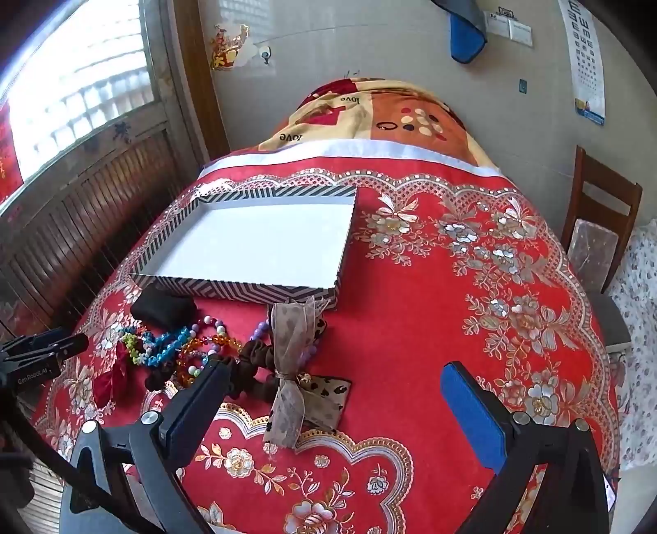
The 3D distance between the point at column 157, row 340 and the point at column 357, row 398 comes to 9.3 inches.
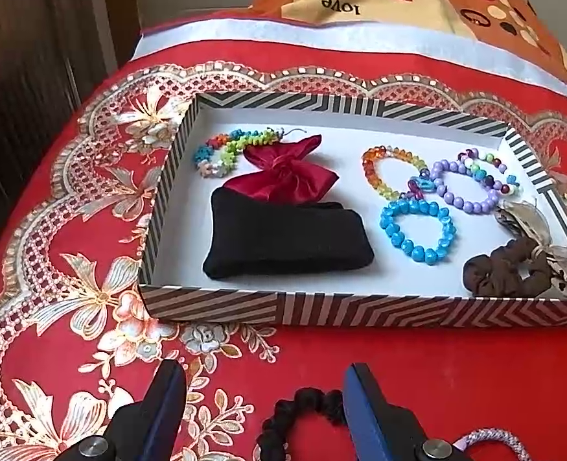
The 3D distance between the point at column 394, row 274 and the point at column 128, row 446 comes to 8.8 inches.
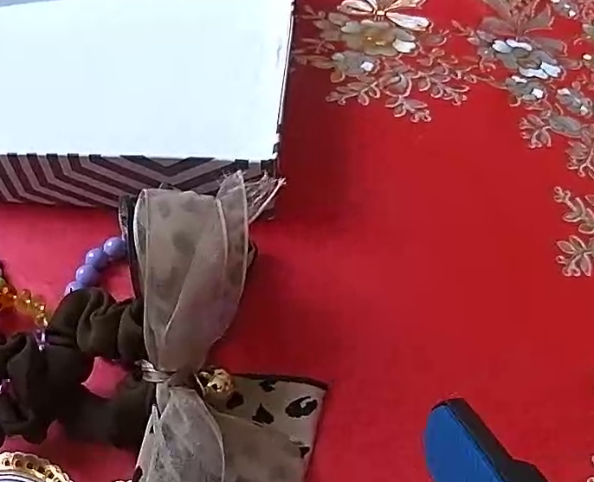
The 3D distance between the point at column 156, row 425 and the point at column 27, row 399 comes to 1.7 inches.
